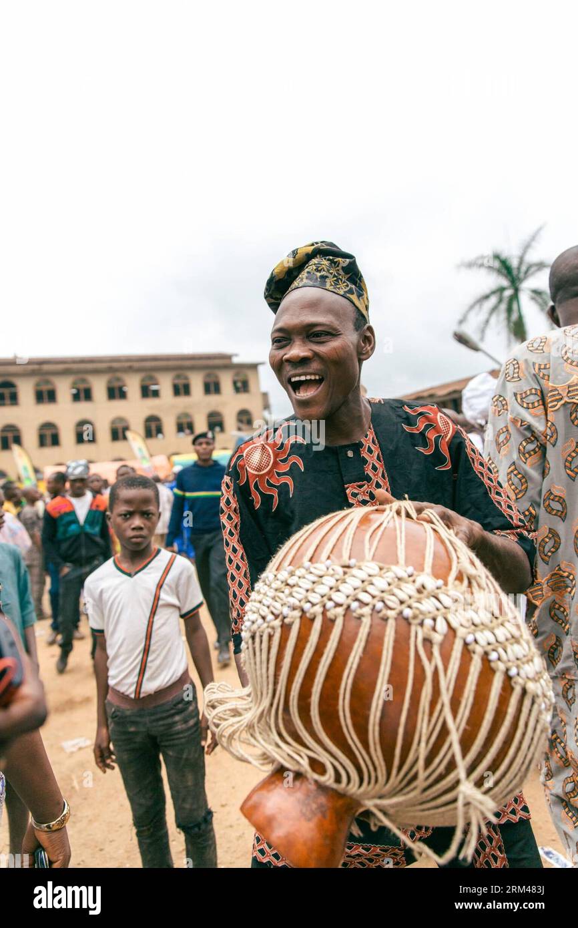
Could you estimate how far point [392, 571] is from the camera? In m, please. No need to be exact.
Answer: 0.8
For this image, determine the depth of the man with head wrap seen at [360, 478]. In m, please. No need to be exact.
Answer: 1.3
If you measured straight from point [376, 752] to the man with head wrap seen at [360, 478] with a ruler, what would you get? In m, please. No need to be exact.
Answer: 0.5
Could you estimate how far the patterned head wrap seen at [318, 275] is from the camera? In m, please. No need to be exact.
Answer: 1.2
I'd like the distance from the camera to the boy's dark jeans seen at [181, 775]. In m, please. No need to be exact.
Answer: 1.9
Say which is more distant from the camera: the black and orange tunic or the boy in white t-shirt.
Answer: boy in white t-shirt
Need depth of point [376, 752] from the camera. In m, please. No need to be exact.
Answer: 0.8
